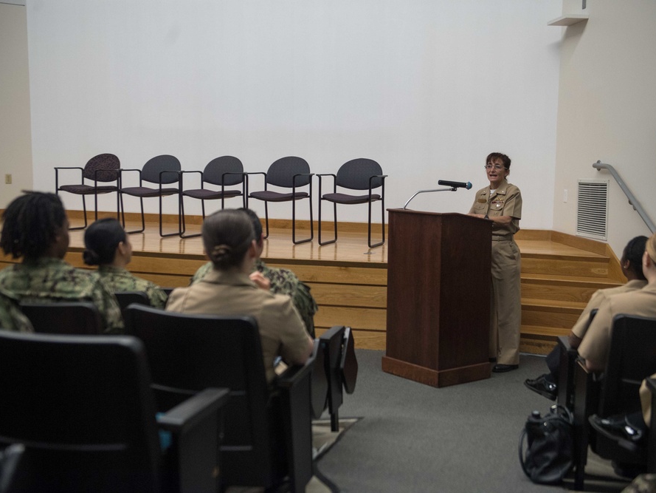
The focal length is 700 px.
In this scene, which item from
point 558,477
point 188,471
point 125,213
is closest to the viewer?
point 188,471

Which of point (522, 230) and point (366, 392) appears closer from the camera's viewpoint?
point (366, 392)

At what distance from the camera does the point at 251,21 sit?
788 centimetres

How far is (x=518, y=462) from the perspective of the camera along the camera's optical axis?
3.03 metres

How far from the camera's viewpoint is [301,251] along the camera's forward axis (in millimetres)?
5820

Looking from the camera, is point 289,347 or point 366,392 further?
point 366,392

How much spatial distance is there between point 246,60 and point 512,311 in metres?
4.69

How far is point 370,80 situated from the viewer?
7.56m

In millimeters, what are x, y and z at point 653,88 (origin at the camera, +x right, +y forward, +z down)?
(2624, 5579, -1273)

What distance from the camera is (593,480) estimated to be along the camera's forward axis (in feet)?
9.24

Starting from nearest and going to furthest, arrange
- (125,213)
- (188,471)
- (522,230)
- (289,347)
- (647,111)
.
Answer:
1. (188,471)
2. (289,347)
3. (647,111)
4. (522,230)
5. (125,213)

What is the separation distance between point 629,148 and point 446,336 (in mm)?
2812

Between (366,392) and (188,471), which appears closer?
(188,471)

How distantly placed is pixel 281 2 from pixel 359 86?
131cm

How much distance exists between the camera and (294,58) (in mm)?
7779

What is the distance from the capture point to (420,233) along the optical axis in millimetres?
4180

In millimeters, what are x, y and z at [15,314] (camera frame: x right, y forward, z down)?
(-799, 1794, 174)

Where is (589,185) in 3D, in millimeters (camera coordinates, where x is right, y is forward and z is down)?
(2380, 6293, -550)

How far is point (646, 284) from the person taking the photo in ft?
9.14

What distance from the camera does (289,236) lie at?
714 cm

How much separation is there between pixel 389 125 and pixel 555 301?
3.05 m

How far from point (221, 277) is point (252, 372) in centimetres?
36

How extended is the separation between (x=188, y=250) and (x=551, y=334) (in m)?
2.93
